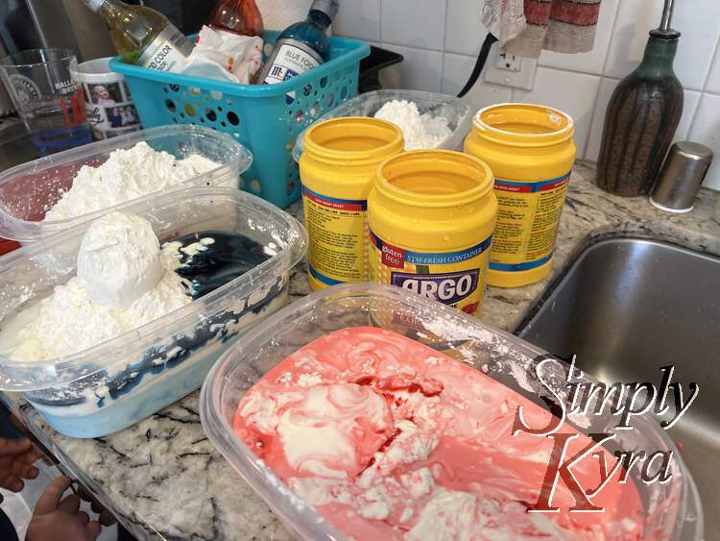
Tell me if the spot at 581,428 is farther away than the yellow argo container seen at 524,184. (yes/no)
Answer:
No
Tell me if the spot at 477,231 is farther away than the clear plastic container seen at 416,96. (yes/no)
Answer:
No
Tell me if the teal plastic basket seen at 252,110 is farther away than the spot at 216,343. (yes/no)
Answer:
Yes
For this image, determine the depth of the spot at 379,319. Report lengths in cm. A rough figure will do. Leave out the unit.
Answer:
74
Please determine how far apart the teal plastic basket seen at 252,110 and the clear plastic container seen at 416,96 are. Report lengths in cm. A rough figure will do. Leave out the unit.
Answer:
22
